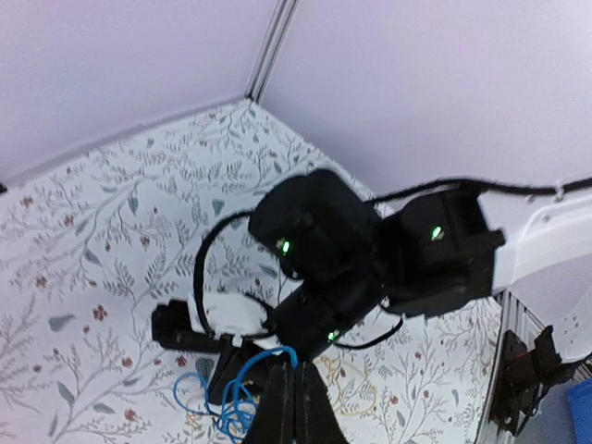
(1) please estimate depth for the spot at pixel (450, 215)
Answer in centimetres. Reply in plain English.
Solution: The spot at pixel (450, 215) lies at roughly 19.9 cm from the camera.
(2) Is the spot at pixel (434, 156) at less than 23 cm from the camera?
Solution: No.
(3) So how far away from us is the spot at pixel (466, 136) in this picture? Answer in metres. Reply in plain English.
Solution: Looking through the camera, the spot at pixel (466, 136) is about 0.503 m away.
